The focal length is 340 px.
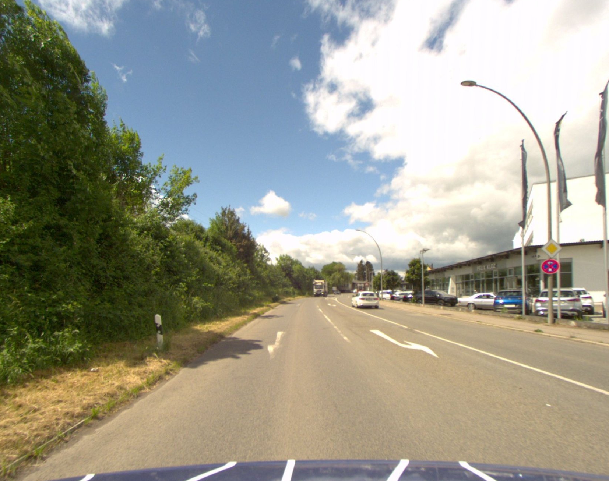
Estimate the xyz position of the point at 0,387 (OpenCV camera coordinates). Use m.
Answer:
(-4.68, 2.23, 4.67)

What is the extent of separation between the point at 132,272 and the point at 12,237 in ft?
14.4

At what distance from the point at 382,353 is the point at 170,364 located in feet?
17.0

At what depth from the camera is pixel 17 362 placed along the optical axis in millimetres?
5129

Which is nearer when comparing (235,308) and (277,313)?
(235,308)

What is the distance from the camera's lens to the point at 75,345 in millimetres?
6845

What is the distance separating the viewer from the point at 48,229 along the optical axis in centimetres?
777

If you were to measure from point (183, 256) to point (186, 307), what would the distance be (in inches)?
209

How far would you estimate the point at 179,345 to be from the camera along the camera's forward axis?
9326 millimetres

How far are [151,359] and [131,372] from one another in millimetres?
607

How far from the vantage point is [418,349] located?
9018 millimetres

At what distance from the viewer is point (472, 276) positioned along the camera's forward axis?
4742cm

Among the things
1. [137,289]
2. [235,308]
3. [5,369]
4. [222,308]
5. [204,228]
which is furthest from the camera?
[204,228]

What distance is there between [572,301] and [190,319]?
17.3m

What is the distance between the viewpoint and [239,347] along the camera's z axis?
30.9 ft

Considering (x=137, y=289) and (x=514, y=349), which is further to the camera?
(x=137, y=289)

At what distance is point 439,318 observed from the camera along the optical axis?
64.1 ft

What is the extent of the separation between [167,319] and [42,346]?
15.8ft

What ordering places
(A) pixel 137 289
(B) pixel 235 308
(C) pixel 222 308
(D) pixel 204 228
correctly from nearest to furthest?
(A) pixel 137 289, (C) pixel 222 308, (B) pixel 235 308, (D) pixel 204 228

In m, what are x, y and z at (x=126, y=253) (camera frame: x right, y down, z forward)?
(-6.16, 0.47, 11.37)

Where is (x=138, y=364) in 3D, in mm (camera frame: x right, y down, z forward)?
(-3720, 2761, 6997)

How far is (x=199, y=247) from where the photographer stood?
23.0m

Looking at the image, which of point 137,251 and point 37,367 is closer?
point 37,367
